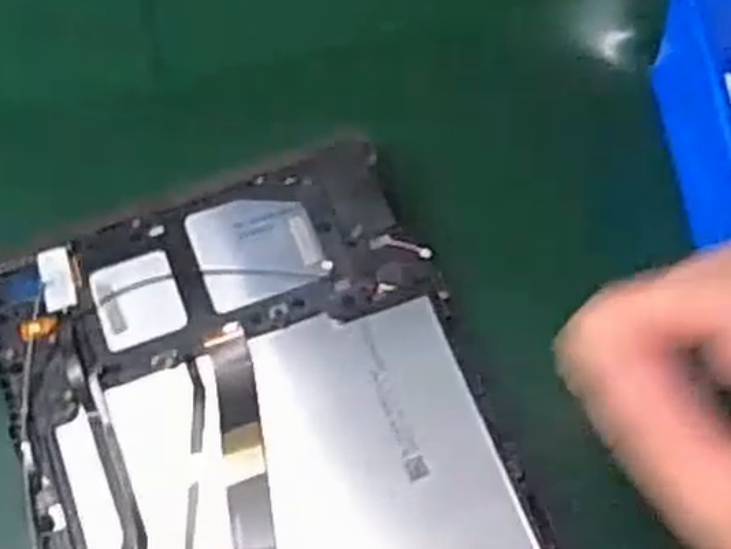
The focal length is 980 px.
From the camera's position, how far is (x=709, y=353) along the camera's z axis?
216 mm

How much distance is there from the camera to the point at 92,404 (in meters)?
0.326

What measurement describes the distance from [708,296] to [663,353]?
0.056 feet

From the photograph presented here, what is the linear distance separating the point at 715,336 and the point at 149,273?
0.203 metres

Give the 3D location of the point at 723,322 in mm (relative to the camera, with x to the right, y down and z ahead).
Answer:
(79, 11, 214)

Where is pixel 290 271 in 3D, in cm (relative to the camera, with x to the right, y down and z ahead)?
(-2.6, 0.0, 34.5)

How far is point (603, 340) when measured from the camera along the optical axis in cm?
23.2

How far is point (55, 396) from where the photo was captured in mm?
326

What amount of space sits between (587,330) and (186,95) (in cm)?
30.8

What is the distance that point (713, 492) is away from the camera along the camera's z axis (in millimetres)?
222

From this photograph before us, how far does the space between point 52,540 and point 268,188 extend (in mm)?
141

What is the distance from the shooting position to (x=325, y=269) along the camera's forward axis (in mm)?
344

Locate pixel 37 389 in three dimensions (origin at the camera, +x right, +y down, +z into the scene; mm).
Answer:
(-108, 38, 327)

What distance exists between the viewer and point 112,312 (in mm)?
342

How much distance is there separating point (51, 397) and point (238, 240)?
3.26 inches

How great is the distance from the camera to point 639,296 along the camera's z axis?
8.96 inches

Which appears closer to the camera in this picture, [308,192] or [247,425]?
[247,425]

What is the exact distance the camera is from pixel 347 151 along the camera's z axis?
0.365 meters

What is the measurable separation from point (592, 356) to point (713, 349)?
3.0 centimetres
